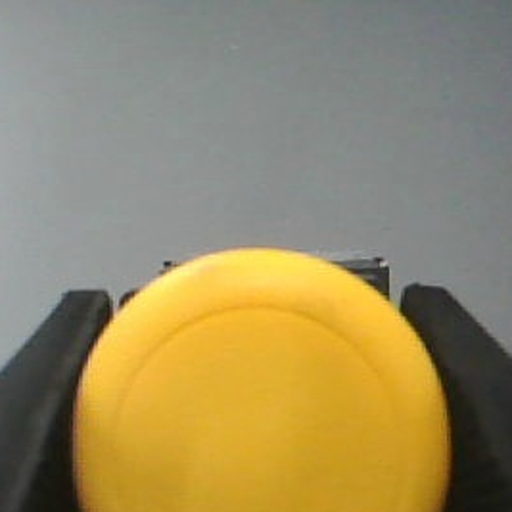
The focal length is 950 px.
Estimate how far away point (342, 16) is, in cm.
235.4
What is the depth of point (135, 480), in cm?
9.1
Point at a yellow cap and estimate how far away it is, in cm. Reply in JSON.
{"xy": [261, 445], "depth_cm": 9.2}
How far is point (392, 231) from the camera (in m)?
1.708
